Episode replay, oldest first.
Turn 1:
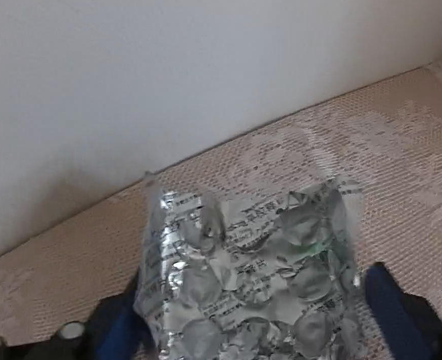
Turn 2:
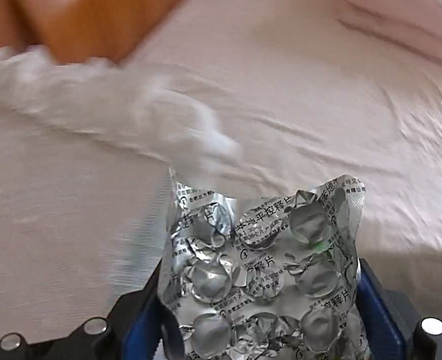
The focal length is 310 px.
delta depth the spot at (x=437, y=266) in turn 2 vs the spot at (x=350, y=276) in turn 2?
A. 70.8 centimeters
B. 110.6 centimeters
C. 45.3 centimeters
C
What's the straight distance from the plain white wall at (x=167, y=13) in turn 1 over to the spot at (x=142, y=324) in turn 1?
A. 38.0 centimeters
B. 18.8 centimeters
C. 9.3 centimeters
C
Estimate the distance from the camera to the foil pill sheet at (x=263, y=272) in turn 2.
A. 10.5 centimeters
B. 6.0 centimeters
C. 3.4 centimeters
A
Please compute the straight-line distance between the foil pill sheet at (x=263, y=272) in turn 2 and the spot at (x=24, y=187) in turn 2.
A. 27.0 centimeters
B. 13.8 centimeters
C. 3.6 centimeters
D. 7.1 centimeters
A
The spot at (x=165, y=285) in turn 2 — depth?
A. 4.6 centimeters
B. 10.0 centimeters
B
